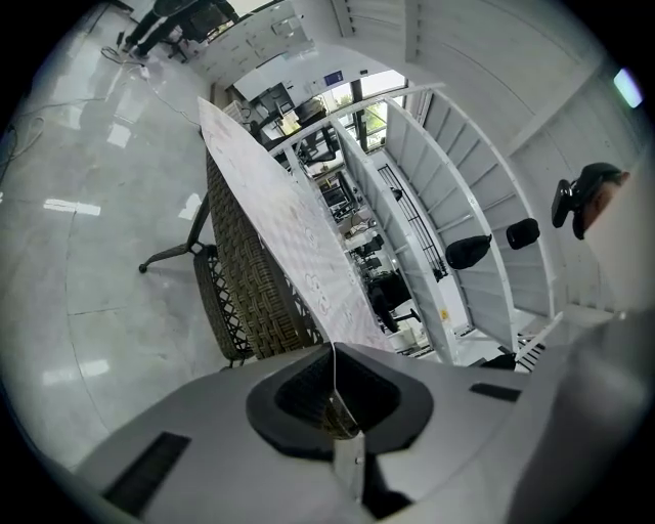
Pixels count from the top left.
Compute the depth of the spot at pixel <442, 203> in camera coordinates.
Somewhere near 802 mm.

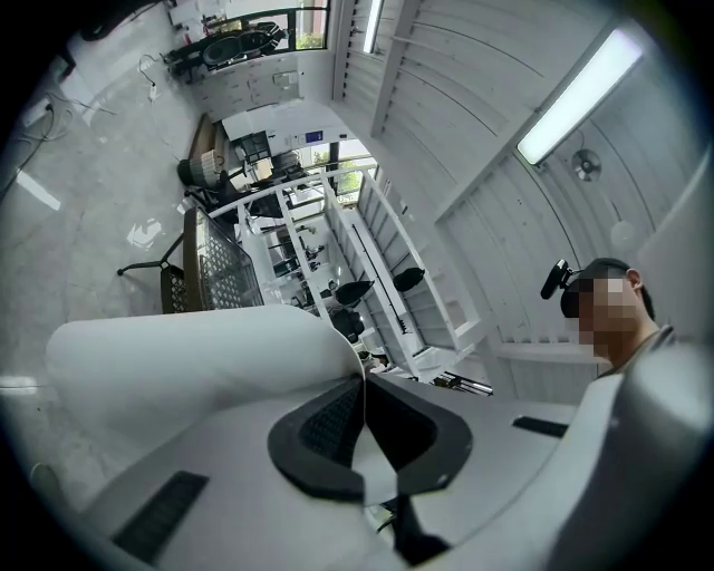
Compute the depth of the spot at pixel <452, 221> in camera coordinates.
Somewhere near 1824 mm.

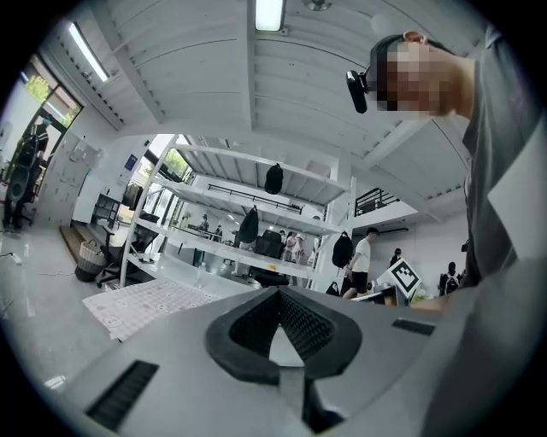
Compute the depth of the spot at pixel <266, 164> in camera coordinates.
Somewhere near 1046 mm.

